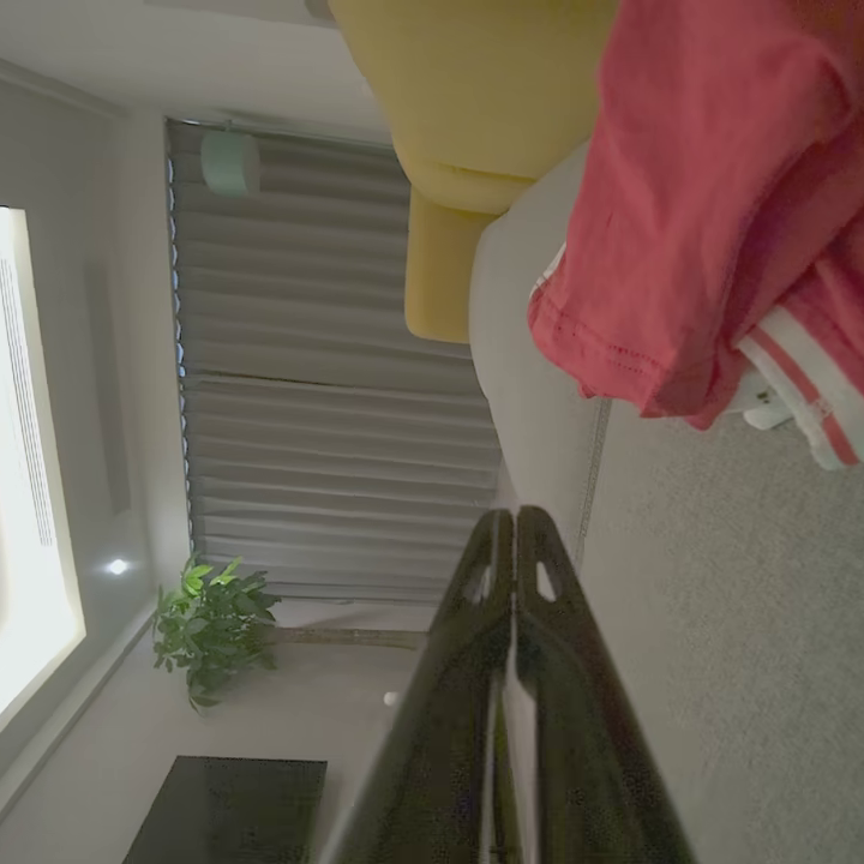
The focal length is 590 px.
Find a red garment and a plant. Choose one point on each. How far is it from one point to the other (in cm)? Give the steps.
Red garment: at (809, 193), depth ≈ 13.7 cm
Plant: at (211, 622), depth ≈ 337.5 cm
Offset in the image plane ≈ 197.8 cm
Depth offset = 337.5 - 13.7 = 323.8 cm
Distance = √(offset in the image plane² + depth offset²) = √(197.8² + 323.8²) = 379.4 cm
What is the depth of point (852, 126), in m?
0.12
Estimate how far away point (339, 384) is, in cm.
373.0
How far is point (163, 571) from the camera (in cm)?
395.2
